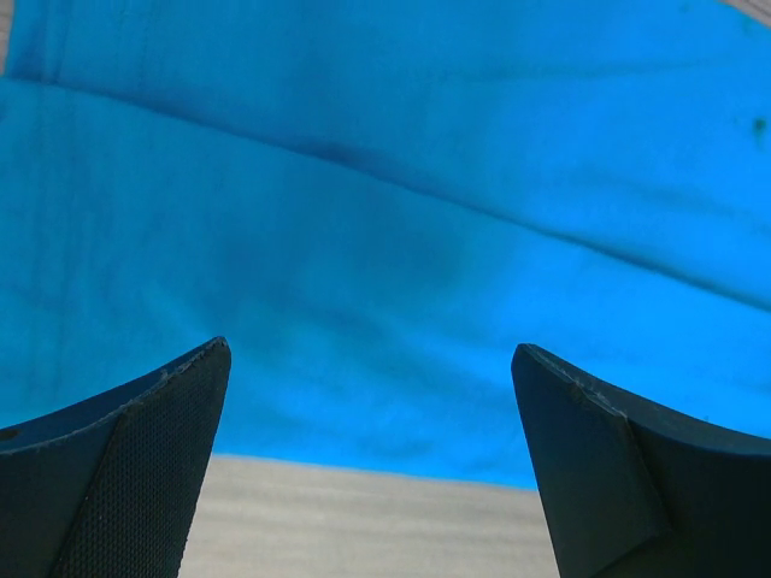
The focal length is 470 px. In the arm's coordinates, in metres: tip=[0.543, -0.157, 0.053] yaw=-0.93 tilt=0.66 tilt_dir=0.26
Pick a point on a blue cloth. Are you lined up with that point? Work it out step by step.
Blue cloth: pixel (387, 193)
Spot straight below the gripper: (353, 317)
Offset right in the picture ≈ 0.012 m
Offset up in the picture ≈ 0.047 m
Picture right, in the arm's axes = (cos(yaw), sin(yaw)) = (cos(-0.93), sin(-0.93)) = (0.598, -0.802)
Picture up, in the arm's axes = (-sin(yaw), cos(yaw)) = (0.802, 0.598)
Move = offset right · picture right + offset up · picture up = 0.012 · (0.598, -0.802) + 0.047 · (0.802, 0.598) = (0.045, 0.018) m
New position = tip + move = (0.543, -0.157) + (0.045, 0.018) = (0.588, -0.139) m
Length of the move = √(0.045² + 0.018²) = 0.048 m
Lined up (within 0.02 m)? 0.048 ≥ 0.02, so no
